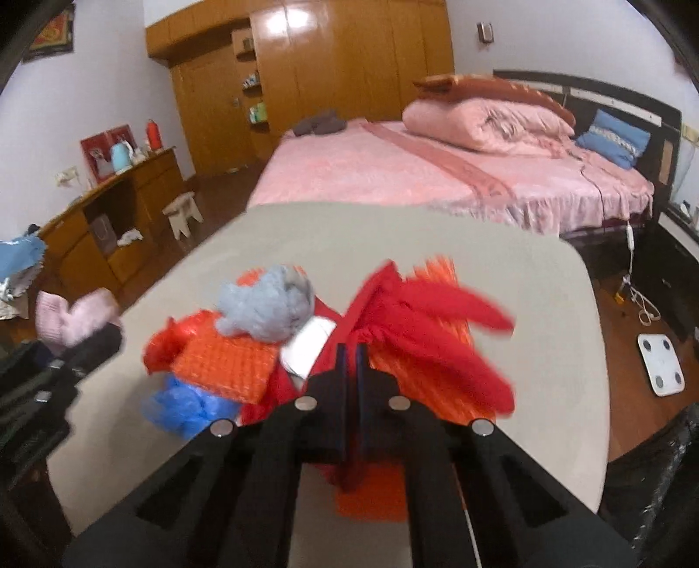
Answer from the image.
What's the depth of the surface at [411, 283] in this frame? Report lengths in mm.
146 millimetres.

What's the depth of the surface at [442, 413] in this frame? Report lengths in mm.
99 millimetres.

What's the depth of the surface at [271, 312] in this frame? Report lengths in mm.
155 millimetres.

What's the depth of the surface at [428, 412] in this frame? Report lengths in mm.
72 millimetres.

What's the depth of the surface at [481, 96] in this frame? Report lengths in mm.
719 millimetres.

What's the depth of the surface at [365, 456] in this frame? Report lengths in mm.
64 millimetres.

